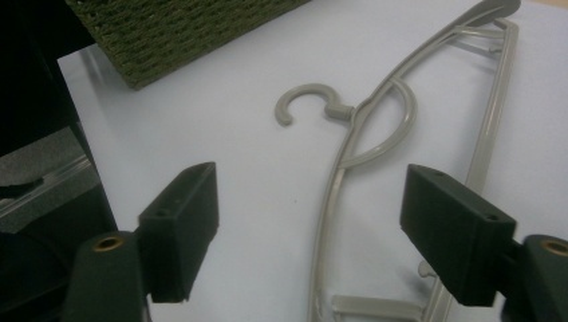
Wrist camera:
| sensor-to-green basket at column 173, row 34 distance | 36.0cm |
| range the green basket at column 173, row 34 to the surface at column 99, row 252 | 35.9cm |
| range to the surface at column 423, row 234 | 9.0cm |
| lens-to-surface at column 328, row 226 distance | 20.9cm |
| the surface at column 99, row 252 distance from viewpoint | 6.3cm |
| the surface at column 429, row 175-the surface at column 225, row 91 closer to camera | the surface at column 429, row 175 |
